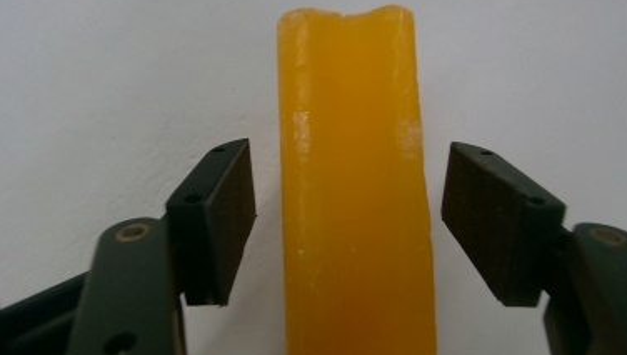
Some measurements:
Input: Please report the distance between the lens and the orange block at <356, 194>.
Output: Maybe 7.8 centimetres.
Input: Taking depth into account, what's the distance between point <135, 89> and point <389, 217>?
Output: Straight line: 11.7 centimetres.
Input: What's the camera's distance to point <327, 309>?
Output: It's about 7.6 centimetres away.
Input: the depth at point <469, 235>?
Output: Close to 9.2 centimetres.
Input: distance from camera to point <135, 89>?
Output: That's 14.4 centimetres.
Input: If I'm looking through this camera, how far away is point <444, 337>?
Output: About 13.0 centimetres.
Input: How far back from the lens is point <149, 80>?
Output: Depth: 14.4 centimetres.
Input: Is the separation between point <389, 217> and the camera under 18 centimetres?
Output: Yes
